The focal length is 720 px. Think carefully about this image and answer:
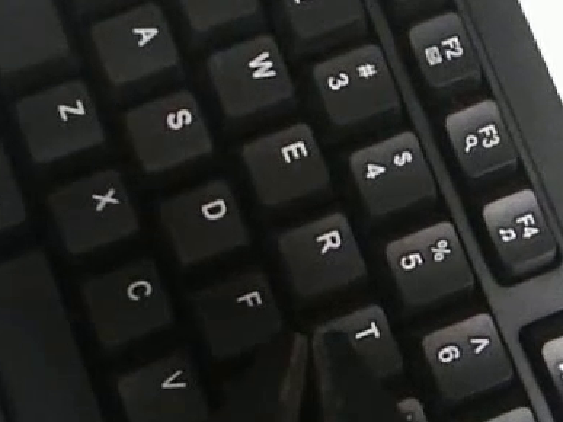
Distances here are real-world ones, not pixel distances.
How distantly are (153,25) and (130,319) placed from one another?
0.189ft

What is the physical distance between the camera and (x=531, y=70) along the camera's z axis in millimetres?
144

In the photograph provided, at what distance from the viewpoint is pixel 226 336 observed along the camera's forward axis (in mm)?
136

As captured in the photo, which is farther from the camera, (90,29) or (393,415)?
(90,29)

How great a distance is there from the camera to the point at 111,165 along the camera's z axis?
142 mm

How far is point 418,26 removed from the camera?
142 millimetres

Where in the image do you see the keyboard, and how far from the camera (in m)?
(170, 121), 0.141 m

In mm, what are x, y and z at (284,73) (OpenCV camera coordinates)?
(1, -27, 142)

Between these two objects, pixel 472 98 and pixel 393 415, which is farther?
pixel 472 98

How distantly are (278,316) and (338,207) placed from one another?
24mm

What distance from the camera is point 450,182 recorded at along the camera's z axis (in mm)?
142

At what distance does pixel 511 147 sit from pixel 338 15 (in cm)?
4.3

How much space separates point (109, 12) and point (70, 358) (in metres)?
0.068

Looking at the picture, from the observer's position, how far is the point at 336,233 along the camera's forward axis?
0.455 feet

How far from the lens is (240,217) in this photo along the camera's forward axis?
139mm

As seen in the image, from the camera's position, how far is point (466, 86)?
5.60 inches

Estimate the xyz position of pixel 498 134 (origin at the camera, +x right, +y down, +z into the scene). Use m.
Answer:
(0.043, -0.015, 0.140)
